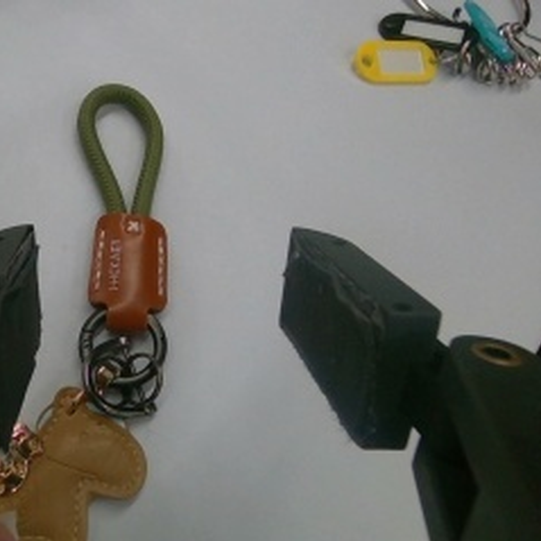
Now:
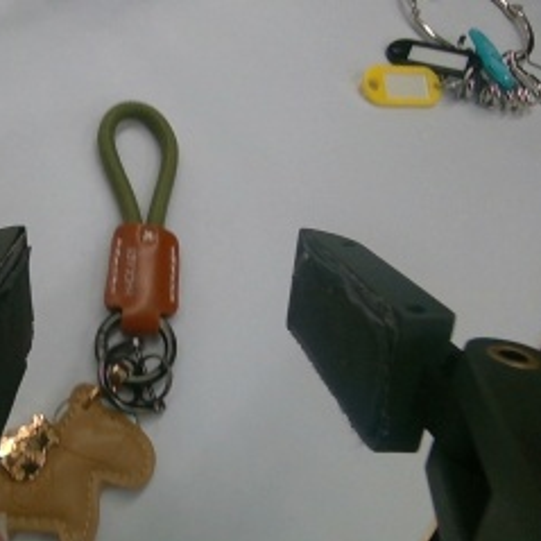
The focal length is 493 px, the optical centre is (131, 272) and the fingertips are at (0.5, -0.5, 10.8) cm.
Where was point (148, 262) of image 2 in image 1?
[133, 254]
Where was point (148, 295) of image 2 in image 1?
[135, 290]
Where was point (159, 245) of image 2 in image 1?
[145, 236]
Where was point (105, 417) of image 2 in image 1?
[91, 423]
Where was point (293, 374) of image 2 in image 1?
[285, 371]
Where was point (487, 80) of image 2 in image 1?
[485, 53]
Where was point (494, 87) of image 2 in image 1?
[492, 60]
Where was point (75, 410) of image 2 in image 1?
[59, 416]
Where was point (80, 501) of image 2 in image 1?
[66, 514]
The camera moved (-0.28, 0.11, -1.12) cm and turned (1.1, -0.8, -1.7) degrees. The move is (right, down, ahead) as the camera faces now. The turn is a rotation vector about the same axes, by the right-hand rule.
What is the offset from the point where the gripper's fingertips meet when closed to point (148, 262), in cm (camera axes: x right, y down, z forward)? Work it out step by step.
Match in image 1: (133, 254)
Lens distortion: small
Corrected for the turn = (133, 254) rotated by (-1.1, 0.8, 1.7) degrees = (140, 264)
Disparity in x = 140 - 148 = -8 px, too small to triangulate
Depth ≈ 17.4 cm
Right of the camera = (x - centre x) × depth / focal length = (148 - 131) × 17.4 / 493 = 0.6 cm
Down from the camera = (y - centre y) × depth / focal length = (262 - 272) × 17.4 / 493 = -0.4 cm
From the fingertips = (right, down, depth) - fingertips = (0.6, -0.4, 17.4) - (0.5, -0.5, 10.8) = (0.1, 0.1, 6.6) cm
Between the fingers? no
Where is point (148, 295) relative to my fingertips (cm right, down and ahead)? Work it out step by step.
Match in image 1: (135, 290)
Lens distortion: small
Corrected for the turn = (135, 290) rotated by (-1.1, 0.8, 1.7) degrees = (141, 300)
Disparity in x = 141 - 148 = -7 px, too small to triangulate
Depth ≈ 16.8 cm
Right of the camera = (x - centre x) × depth / focal length = (148 - 131) × 16.8 / 493 = 0.6 cm
Down from the camera = (y - centre y) × depth / focal length = (295 - 272) × 16.8 / 493 = 0.8 cm
From the fingertips = (right, down, depth) - fingertips = (0.6, 0.8, 16.8) - (0.5, -0.5, 10.8) = (0.1, 1.3, 6.0) cm
Between the fingers? no
